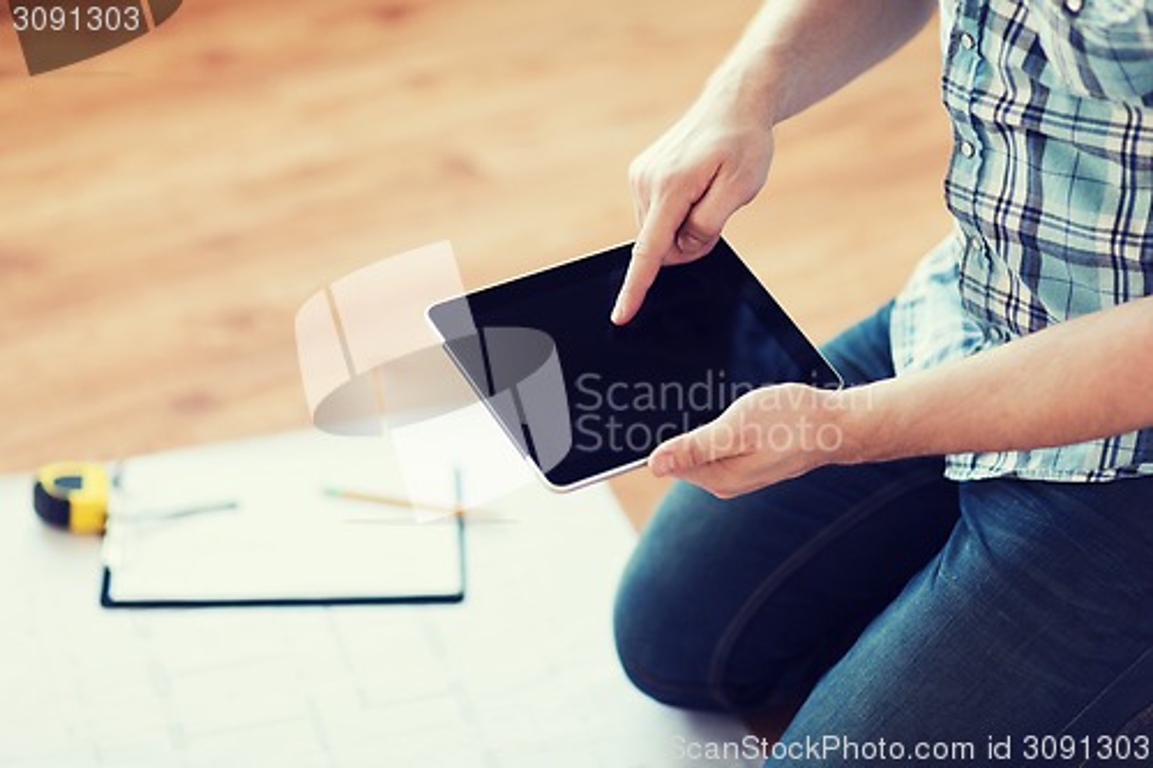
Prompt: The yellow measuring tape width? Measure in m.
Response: 0.06

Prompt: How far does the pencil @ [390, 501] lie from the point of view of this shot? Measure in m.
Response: 1.98

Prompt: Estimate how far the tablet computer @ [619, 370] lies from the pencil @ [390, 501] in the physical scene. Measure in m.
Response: 0.37

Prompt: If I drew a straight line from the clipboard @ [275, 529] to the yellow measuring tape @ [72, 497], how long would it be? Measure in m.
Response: 0.15

